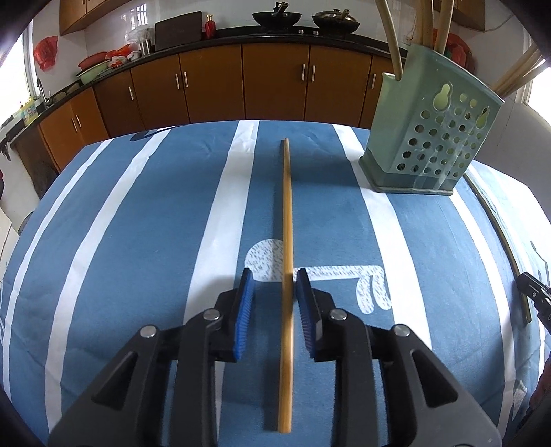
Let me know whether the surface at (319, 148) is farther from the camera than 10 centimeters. yes
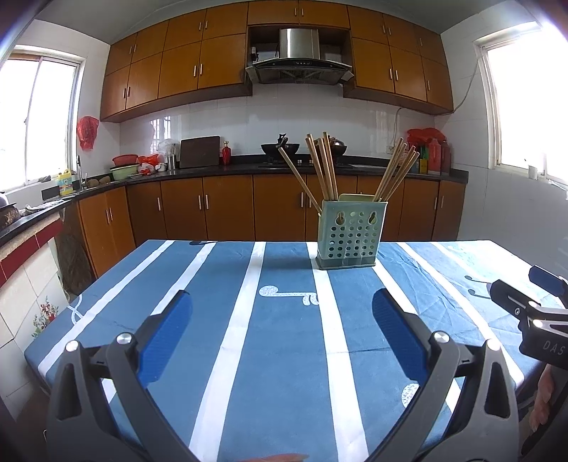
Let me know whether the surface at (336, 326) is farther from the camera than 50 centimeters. no
